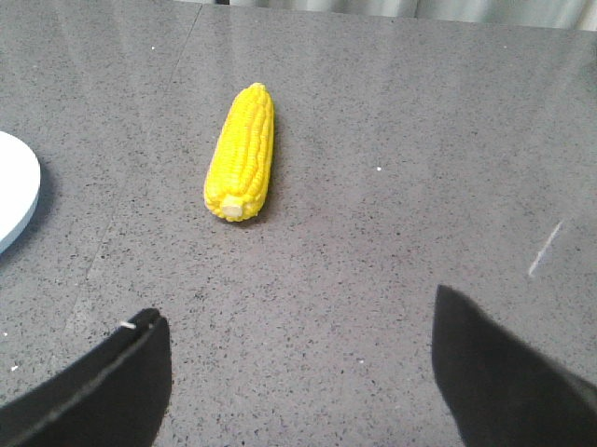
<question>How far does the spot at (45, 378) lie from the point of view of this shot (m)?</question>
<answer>0.287 meters.</answer>
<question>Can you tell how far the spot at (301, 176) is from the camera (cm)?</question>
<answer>42.6 centimeters.</answer>
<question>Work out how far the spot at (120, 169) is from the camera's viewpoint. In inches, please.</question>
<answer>16.5 inches.</answer>
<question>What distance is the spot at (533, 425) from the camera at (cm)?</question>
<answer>7.3 centimeters.</answer>
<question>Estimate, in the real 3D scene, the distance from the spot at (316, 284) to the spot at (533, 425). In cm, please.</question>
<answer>27.3 centimeters.</answer>
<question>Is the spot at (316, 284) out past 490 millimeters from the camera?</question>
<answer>Nope.</answer>
